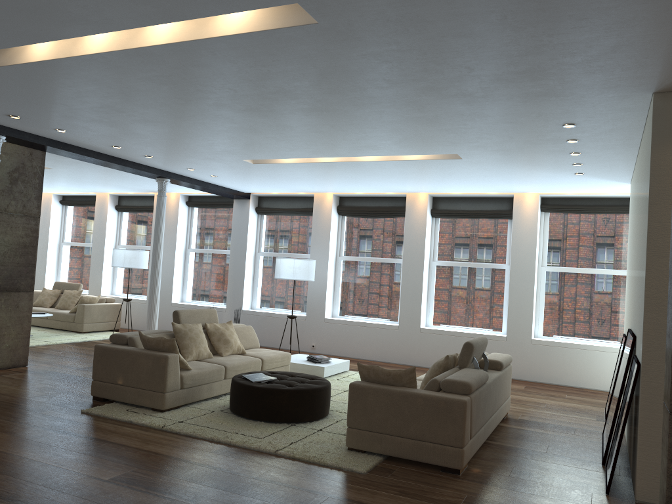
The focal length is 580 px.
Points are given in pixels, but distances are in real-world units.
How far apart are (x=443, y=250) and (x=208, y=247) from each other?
16.9 ft

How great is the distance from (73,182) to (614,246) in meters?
10.1

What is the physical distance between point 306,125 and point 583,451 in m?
4.13

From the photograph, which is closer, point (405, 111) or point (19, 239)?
point (405, 111)

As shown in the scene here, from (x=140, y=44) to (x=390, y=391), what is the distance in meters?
3.25

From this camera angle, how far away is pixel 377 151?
6982 mm

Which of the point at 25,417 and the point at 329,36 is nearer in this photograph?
the point at 329,36

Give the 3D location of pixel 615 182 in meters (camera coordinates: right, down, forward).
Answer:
(3.79, -0.95, 7.90)

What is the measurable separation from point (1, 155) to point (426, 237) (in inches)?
256

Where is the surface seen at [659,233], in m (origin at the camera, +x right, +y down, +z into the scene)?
(2.36, -0.14, 4.25)

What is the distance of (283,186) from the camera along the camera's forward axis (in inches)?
408

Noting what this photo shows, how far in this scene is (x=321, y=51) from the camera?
394 centimetres

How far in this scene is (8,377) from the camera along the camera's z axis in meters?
7.05

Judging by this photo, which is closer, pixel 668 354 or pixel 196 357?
pixel 668 354

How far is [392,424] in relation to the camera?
476 centimetres

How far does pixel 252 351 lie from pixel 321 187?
3.47m

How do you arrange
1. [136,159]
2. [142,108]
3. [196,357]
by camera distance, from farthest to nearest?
[136,159]
[196,357]
[142,108]

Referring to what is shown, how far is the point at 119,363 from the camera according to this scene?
6.02 metres

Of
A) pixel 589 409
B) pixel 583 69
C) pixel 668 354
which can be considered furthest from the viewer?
pixel 589 409

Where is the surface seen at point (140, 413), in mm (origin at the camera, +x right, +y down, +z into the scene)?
(-1906, 1574, 5664)

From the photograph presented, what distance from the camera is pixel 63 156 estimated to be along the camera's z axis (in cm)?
813

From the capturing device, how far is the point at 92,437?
16.0ft

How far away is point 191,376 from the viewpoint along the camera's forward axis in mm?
6102
